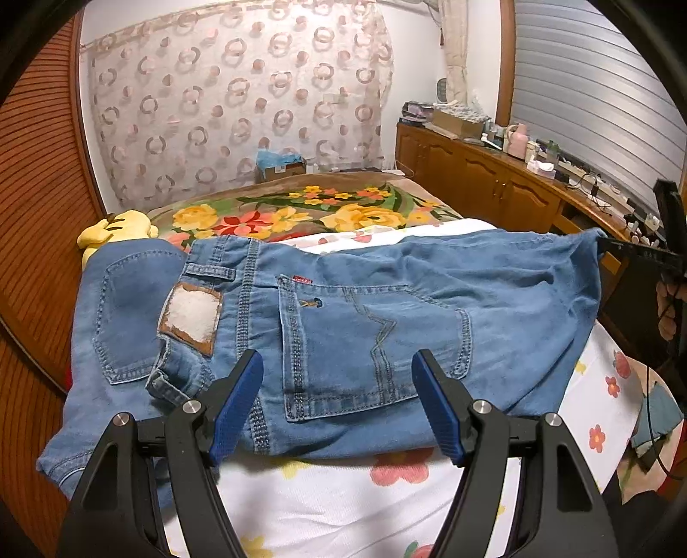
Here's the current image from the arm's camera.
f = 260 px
Am I right that the surface at [516, 213] is closer to the camera than the surface at [169, 404], or not?
(a) No
(b) Yes
a
How far from the camera would you say the surface at [396, 468] is?
(a) 68.0 cm
(b) 141.5 cm
(c) 15.7 cm
(d) 32.6 cm
c
What distance separates the surface at [195, 288] from the camera?
(a) 22.1 cm
(b) 35.1 cm
a
Let me know the depth of the surface at [376, 112].
(a) 170.8 cm
(b) 100.6 cm
(c) 492.7 cm
(d) 290.1 cm
a
How far off is the surface at [369, 86] from whoever took this picture?
(a) 72.9 cm
(b) 331.8 cm
(c) 155.6 cm
(d) 34.2 cm
c
depth from camera for the surface at [274, 104]
(a) 81.4 cm
(b) 148.7 cm
b
